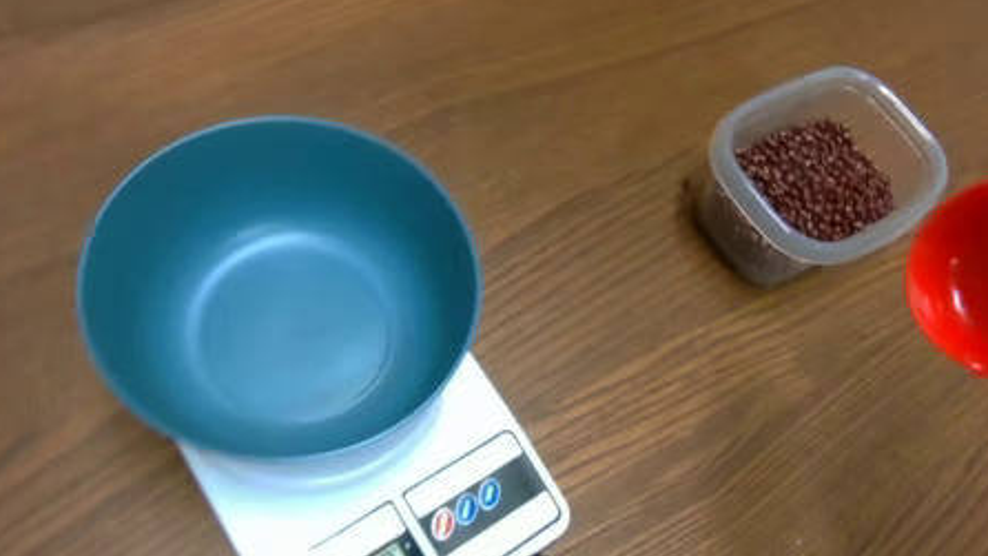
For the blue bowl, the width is 16.5cm.
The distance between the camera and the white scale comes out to 35.2cm.
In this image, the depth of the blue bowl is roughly 37.3cm.
